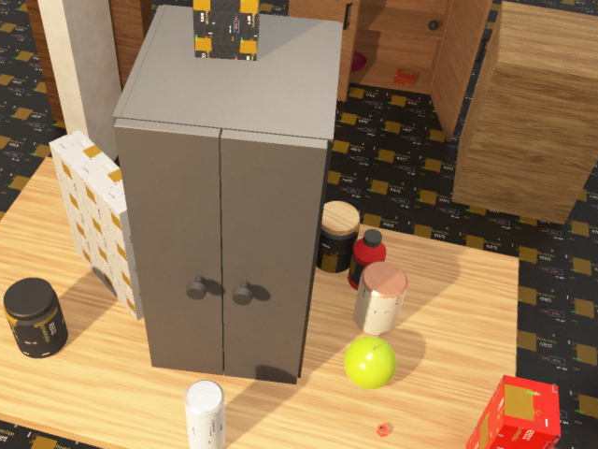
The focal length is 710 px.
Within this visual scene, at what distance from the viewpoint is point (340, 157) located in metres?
2.68

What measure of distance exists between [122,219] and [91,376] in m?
0.27

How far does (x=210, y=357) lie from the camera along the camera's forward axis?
1.07m

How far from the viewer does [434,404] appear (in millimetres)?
1100

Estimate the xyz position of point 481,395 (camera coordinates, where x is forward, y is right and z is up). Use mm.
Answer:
(1117, 284, -266)

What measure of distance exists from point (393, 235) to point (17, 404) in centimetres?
71.1

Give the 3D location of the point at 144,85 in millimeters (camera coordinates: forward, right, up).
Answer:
(797, -176, 158)

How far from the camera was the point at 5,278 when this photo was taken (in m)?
1.20

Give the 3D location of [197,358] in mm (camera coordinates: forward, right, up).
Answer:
(1073, -154, -204)

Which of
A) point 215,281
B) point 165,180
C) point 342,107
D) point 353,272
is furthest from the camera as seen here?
point 342,107

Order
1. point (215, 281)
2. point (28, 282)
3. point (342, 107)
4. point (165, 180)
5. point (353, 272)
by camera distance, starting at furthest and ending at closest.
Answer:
point (342, 107), point (353, 272), point (28, 282), point (215, 281), point (165, 180)

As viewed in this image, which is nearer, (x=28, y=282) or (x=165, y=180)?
(x=165, y=180)

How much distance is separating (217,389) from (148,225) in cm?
24.4

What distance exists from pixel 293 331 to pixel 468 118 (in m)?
1.81

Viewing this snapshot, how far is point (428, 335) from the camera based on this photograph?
118.6 centimetres

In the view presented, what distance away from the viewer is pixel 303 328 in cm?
99.0

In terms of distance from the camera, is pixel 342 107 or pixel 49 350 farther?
pixel 342 107

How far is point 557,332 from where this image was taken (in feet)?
7.22

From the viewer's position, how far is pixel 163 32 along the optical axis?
872 mm

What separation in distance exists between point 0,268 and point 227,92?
0.65 m

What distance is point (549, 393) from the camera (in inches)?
35.40

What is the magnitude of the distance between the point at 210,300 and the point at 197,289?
0.07 m
